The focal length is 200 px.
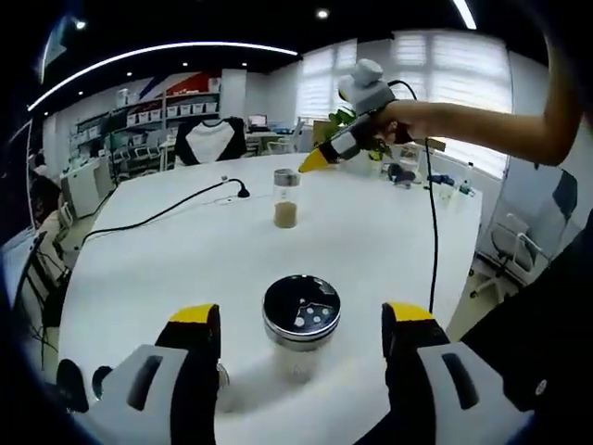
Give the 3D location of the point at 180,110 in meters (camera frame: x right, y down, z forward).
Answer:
(-2.944, -2.629, 3.438)

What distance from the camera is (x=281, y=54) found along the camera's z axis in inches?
130.52

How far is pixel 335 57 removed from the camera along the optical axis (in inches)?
102.46

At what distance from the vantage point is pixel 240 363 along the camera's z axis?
0.550 feet

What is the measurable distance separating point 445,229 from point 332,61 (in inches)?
145.76

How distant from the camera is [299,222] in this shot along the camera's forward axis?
464 millimetres

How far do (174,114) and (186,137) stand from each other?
12.783 feet

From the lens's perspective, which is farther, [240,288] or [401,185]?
[401,185]

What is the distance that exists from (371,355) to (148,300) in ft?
1.06

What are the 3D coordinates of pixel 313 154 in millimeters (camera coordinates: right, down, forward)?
(16, -98, 278)

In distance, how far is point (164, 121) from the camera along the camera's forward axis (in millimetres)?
3315

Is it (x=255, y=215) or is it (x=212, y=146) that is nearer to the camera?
(x=255, y=215)

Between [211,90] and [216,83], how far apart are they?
0.22 meters

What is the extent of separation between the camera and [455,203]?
0.75m

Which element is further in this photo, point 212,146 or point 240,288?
point 212,146

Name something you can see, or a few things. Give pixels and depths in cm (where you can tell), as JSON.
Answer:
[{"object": "plug", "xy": [244, 193], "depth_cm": 56.6}, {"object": "clear seasoning shaker", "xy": [301, 324]}, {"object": "white table", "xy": [167, 270], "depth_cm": 27.6}]

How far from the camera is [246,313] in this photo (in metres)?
0.23

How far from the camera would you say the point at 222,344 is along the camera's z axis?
186mm
